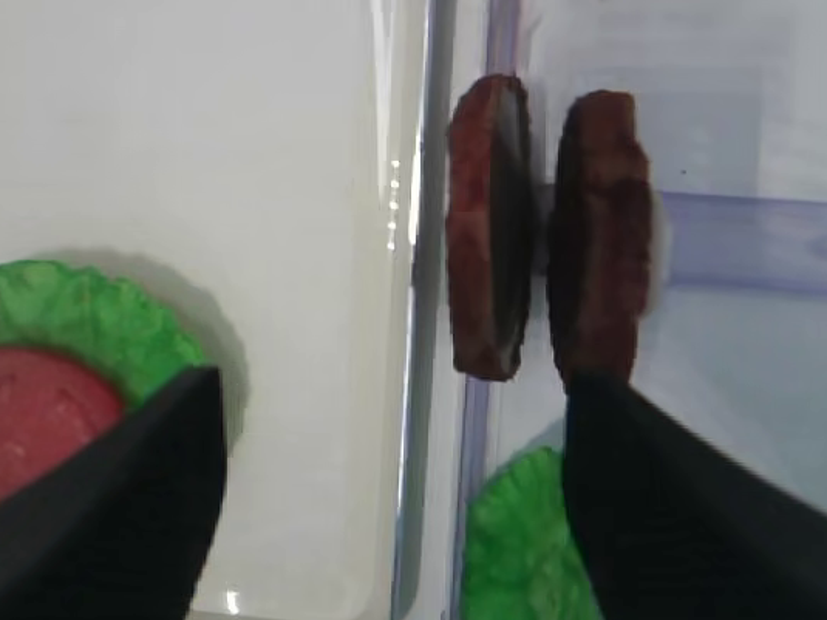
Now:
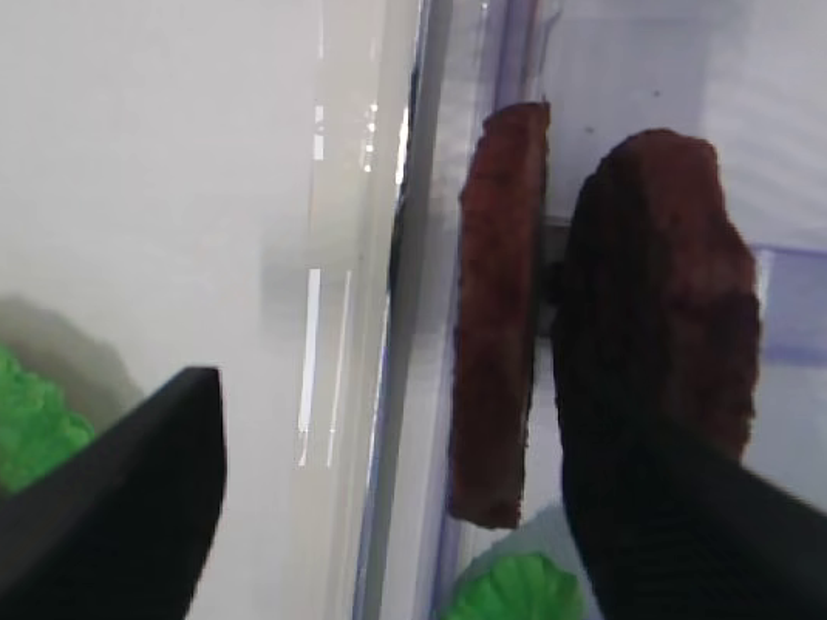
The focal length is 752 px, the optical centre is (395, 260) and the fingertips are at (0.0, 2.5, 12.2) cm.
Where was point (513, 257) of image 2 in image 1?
[481, 162]
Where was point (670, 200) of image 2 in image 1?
[594, 128]
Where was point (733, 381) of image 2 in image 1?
[631, 236]
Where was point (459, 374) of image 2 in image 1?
[450, 250]
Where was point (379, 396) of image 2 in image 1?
[411, 311]
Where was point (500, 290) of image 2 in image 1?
[471, 185]
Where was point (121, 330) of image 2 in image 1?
[216, 277]
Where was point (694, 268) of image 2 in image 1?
[603, 164]
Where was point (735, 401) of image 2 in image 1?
[635, 252]
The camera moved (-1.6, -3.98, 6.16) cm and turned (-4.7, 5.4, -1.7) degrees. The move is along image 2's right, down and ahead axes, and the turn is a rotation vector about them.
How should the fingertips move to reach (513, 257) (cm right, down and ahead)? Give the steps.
Match in image 1: (481, 162)
Lens distortion: small
Without the rotation = (481, 162) rotated by (4.7, -5.4, 1.7) degrees = (414, 101)
Parallax in y = 101 - 257 = -156 px
Pixels from centre = 101 - 260 = -159 px
Depth = (focal length · move down - pixels from centre · move ahead) / parallax = (752 · (-3.98) - (-159) · 6.16) / (-156) = (-2992.96 - (-979.44)) / (-156) = -2013.52 / (-156) = 12.9 cm
Right of the camera = (x - centre x) · depth / focal length = (513 - 395) · 12.9 / 752 = 2.0 cm
Down from the camera = (y - centre y) · depth / focal length = (257 - 260) · 12.9 / 752 = -0.1 cm
Offset = (right, down, depth) - fingertips = (2.0, -0.1, 12.9) - (0.0, 2.5, 12.2) = (2.0, -2.6, 0.7) cm
Is that point where the fingertips would close? no
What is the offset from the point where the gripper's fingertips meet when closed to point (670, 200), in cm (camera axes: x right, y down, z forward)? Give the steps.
Match in image 1: (594, 128)
Lens distortion: small
Without the rotation = (594, 128) rotated by (4.7, -5.4, 1.7) degrees = (527, 72)
Parallax in x = 527 - 670 = -143 px
Pixels from centre = 527 - 395 = 132 px
Depth = (focal length · move right - pixels from centre · move ahead) / parallax = (752 · (-1.6) - 132 · 6.16) / (-143) = (-1203.2 - 813.12) / (-143) = -2016.32 / (-143) = 14.1 cm
Right of the camera = (x - centre x) · depth / focal length = (670 - 395) · 14.1 / 752 = 5.2 cm
Down from the camera = (y - centre y) · depth / focal length = (200 - 260) · 14.1 / 752 = -1.1 cm
Offset = (right, down, depth) - fingertips = (5.2, -1.1, 14.1) - (0.0, 2.5, 12.2) = (5.2, -3.6, 1.9) cm
Is that point where the fingertips would close? no
